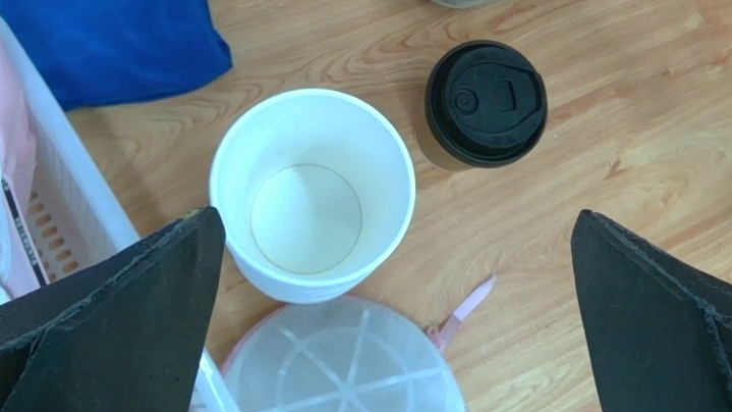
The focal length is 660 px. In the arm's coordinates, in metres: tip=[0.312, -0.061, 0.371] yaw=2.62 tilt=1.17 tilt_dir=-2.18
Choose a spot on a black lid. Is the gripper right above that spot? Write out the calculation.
Black lid: pixel (488, 109)
Going straight down, the gripper lands at: (305, 303)
Gap right in the picture: about 0.110 m
Gap up in the picture: about 0.126 m
Picture right, in the arm's axes = (cos(yaw), sin(yaw)) = (cos(2.62), sin(2.62)) = (-0.867, 0.498)
Picture up, in the arm's axes = (-sin(yaw), cos(yaw)) = (-0.498, -0.867)
Move = gap right * picture right + gap up * picture up = 0.110 * (-0.867, 0.498) + 0.126 * (-0.498, -0.867) = (-0.158, -0.054) m
New position = tip + move = (0.312, -0.061) + (-0.158, -0.054) = (0.154, -0.115) m
Length of the move = sqrt((-0.158)^2 + (-0.054)^2) = 0.167 m
Lined up (within 0.02 m)? 0.167 >= 0.02, so no
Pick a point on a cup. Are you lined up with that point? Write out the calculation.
Cup: pixel (312, 170)
Going straight down, the gripper lands at: (305, 303)
Gap right in the picture: about -0.007 m
Gap up in the picture: about 0.068 m
Picture right, in the arm's axes = (cos(yaw), sin(yaw)) = (cos(2.62), sin(2.62)) = (-0.867, 0.498)
Picture up, in the arm's axes = (-sin(yaw), cos(yaw)) = (-0.498, -0.867)
Move = gap right * picture right + gap up * picture up = -0.007 * (-0.867, 0.498) + 0.068 * (-0.498, -0.867) = (-0.028, -0.062) m
New position = tip + move = (0.312, -0.061) + (-0.028, -0.062) = (0.284, -0.123) m
Length of the move = sqrt((-0.028)^2 + (-0.062)^2) = 0.068 m
Lined up (within 0.02 m)? 0.068 >= 0.02, so no
